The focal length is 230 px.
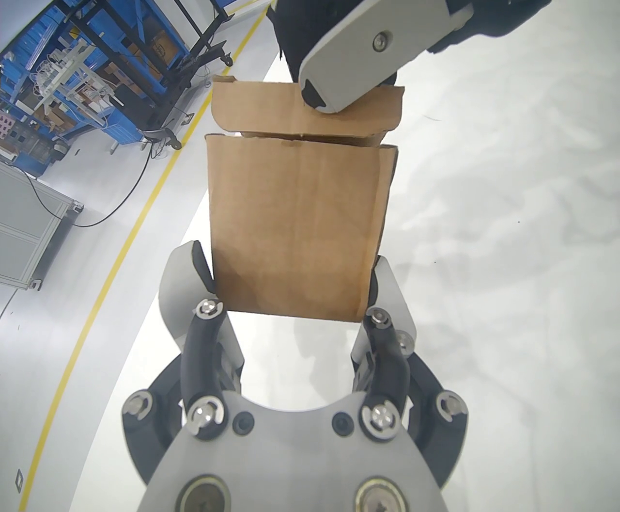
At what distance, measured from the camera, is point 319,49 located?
7.3cm

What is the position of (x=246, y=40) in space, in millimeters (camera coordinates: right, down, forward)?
(-487, -2172, 2168)

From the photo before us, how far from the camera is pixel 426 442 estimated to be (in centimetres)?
6.2

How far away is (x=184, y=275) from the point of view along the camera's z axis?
0.319 ft

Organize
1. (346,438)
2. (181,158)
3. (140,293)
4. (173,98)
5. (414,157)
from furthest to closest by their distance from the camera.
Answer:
(173,98) > (181,158) > (140,293) > (414,157) > (346,438)

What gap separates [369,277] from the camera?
11.0 cm

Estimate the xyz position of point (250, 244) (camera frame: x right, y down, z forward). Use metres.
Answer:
(-0.021, -0.008, 0.109)

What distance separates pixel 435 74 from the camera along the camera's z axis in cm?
27.2

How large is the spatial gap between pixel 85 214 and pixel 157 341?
9.316ft

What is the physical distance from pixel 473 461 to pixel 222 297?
0.191m

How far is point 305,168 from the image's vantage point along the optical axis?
0.319 ft

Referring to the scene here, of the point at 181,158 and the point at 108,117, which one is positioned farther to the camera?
the point at 108,117

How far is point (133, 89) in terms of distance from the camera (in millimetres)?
2029

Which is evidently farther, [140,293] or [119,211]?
[119,211]

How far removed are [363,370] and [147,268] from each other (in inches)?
65.32

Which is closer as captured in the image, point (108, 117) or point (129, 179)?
point (129, 179)

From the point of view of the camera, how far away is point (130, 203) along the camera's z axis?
188.0 centimetres

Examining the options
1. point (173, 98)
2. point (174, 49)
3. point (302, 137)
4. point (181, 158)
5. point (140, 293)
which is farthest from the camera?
point (174, 49)

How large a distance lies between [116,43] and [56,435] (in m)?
3.020

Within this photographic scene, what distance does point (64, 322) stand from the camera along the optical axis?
5.425 feet

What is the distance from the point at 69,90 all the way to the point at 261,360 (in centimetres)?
340.4

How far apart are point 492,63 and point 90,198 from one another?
326.0 cm

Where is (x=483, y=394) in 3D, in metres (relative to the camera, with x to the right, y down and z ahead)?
(0.128, 0.092, 0.150)
